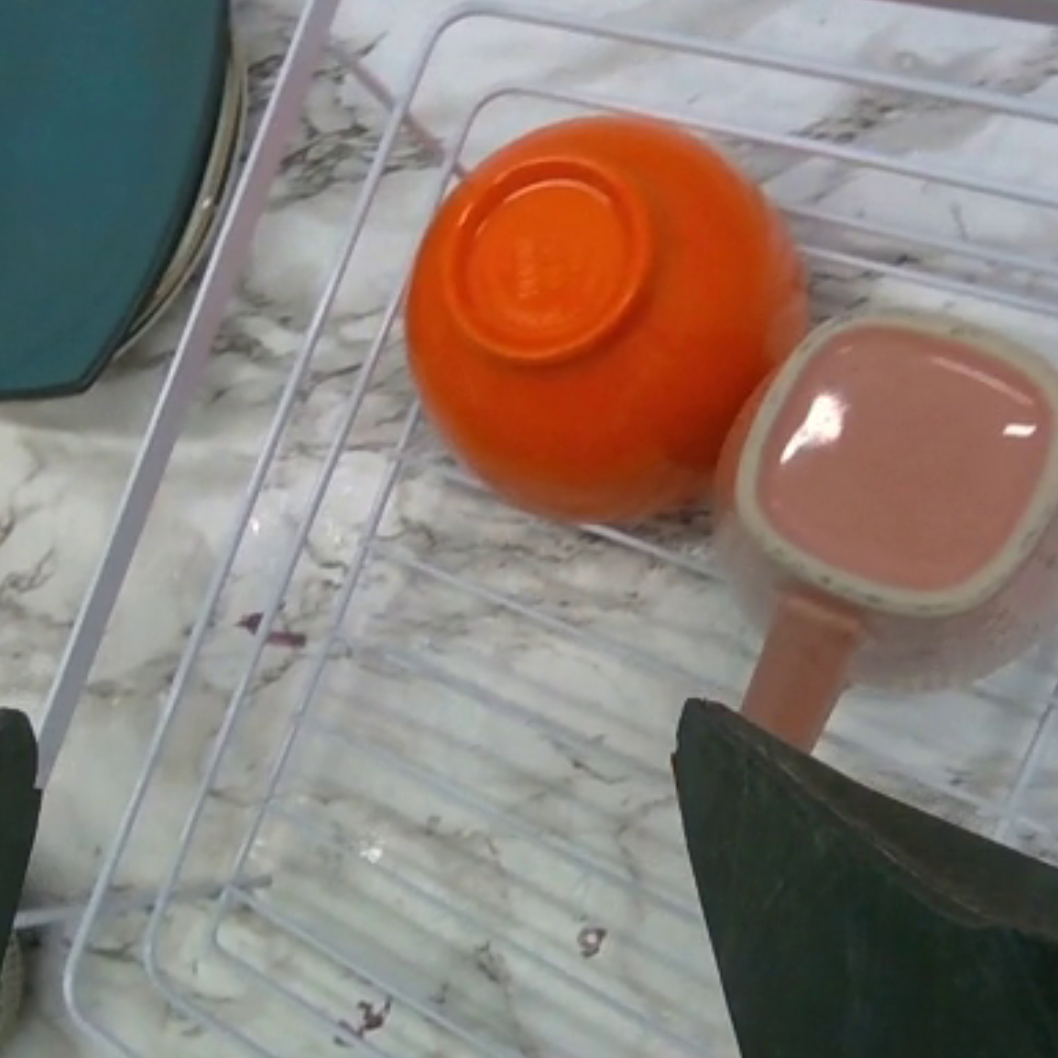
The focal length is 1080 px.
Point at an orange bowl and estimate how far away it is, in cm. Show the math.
Pixel: (594, 303)
Opposite edges: (490, 481), (701, 144)
Span in pixels = √((701 − 490)² + (481 − 144)²) = 398 px
Actual span ≈ 9.9 cm
Distance from the camera = focal length × actual span / span in pixels = 1080 × 9.9 / 398 = 26.9 cm
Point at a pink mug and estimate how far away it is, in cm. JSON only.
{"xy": [910, 487], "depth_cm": 17.8}
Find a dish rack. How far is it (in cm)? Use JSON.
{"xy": [149, 487], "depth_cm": 26.9}
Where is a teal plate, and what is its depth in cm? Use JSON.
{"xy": [17, 144], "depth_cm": 39.7}
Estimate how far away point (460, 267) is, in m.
0.27
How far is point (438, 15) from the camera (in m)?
0.37
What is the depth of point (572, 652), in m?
0.33
